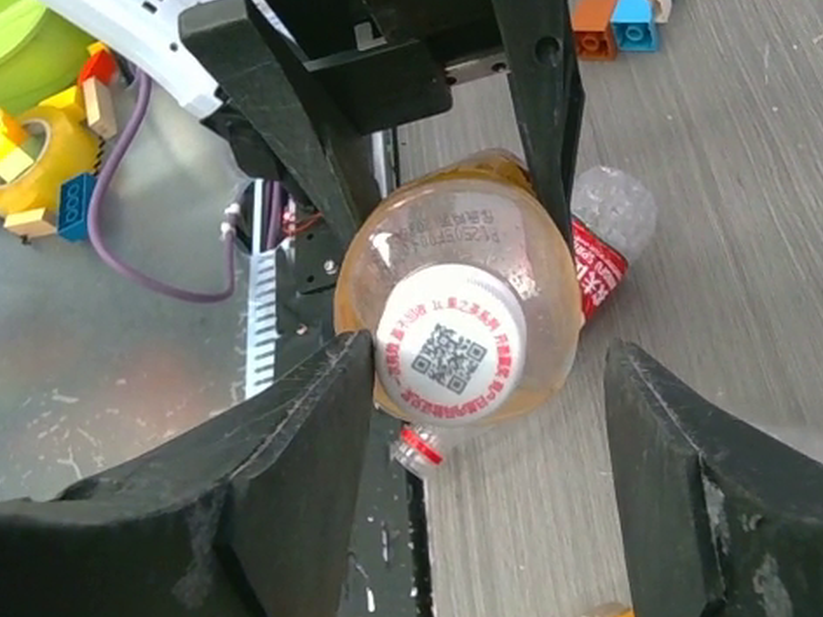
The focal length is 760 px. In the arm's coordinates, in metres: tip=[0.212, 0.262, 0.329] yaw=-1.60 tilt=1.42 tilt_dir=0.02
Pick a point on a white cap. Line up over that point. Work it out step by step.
White cap: at (450, 332)
Spot straight below the gripper: (483, 350)
Offset right in the image ≈ -0.004 m
Offset up in the image ≈ 0.001 m
Image right, in the arm's axes = (cos(yaw), sin(yaw)) = (cos(-1.60), sin(-1.60)) = (-0.029, -1.000)
Image up, in the arm's axes = (-sin(yaw), cos(yaw)) = (1.000, -0.029)
Move = offset right * image right + offset up * image up = -0.004 * (-0.029, -1.000) + 0.001 * (1.000, -0.029) = (0.001, 0.004) m
Target = tip + move = (0.212, 0.262) + (0.001, 0.004) = (0.213, 0.266) m
Distance to move = sqrt(0.001^2 + 0.004^2) = 0.004 m
Lined up before the move (within 0.02 m)? 0.004 < 0.02, so yes
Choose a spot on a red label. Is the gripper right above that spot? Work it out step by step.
Red label: at (600, 262)
Spot straight below the gripper: (483, 350)
Offset right in the image ≈ -0.021 m (as if seen from straight overhead; perspective puts the point's pixel right of the landing spot)
Offset up in the image ≈ 0.174 m
Image right, in the arm's axes = (cos(yaw), sin(yaw)) = (cos(-1.60), sin(-1.60)) = (-0.029, -1.000)
Image up, in the arm's axes = (-sin(yaw), cos(yaw)) = (1.000, -0.029)
Move = offset right * image right + offset up * image up = -0.021 * (-0.029, -1.000) + 0.174 * (1.000, -0.029) = (0.175, 0.016) m
Target = tip + move = (0.212, 0.262) + (0.175, 0.016) = (0.387, 0.278) m
Distance to move = sqrt(0.175^2 + 0.016^2) = 0.176 m
Lined up (within 0.02 m)? 0.176 >= 0.02, so no
